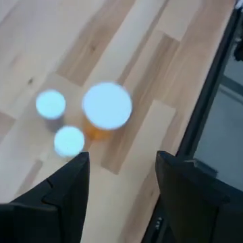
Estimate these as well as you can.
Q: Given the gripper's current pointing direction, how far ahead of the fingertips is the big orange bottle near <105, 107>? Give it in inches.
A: 3.8 inches ahead.
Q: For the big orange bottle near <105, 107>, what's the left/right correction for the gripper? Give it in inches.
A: Maybe 0.3 inches to the left.
